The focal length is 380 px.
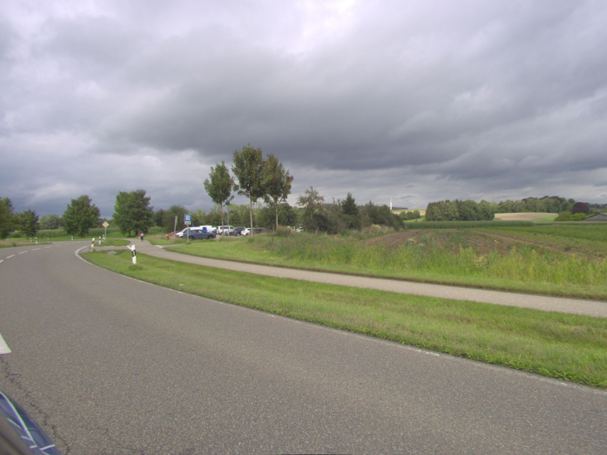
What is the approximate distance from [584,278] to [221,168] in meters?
29.3

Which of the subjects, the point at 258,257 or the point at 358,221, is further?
the point at 358,221

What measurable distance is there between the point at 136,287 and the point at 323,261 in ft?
27.9

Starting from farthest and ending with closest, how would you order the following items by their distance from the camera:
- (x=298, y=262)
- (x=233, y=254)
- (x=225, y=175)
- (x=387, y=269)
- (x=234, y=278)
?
(x=225, y=175)
(x=233, y=254)
(x=298, y=262)
(x=387, y=269)
(x=234, y=278)

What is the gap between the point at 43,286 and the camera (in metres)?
11.4

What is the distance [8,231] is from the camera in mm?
63898

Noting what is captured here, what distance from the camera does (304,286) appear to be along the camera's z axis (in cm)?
1116

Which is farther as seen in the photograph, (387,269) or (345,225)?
(345,225)

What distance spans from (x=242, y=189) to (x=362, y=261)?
1464 centimetres

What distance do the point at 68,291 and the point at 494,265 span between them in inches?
490

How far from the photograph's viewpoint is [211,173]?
112 ft

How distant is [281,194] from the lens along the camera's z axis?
34.9 meters

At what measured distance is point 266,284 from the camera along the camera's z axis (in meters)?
11.6

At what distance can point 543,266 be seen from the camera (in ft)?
36.3

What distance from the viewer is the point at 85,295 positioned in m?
9.75

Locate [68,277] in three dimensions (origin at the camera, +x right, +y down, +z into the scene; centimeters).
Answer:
(-836, 174, 1377)

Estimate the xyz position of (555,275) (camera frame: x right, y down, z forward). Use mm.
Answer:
(7118, 1312, 10437)

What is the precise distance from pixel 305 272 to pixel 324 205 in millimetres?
26759

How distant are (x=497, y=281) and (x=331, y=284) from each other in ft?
15.7

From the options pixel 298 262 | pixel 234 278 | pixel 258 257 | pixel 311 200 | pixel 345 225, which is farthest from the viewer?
pixel 345 225

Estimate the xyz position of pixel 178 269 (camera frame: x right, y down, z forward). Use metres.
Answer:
(-5.60, 1.82, 17.18)

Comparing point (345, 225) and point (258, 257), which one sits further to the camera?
point (345, 225)

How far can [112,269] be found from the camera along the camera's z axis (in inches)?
650
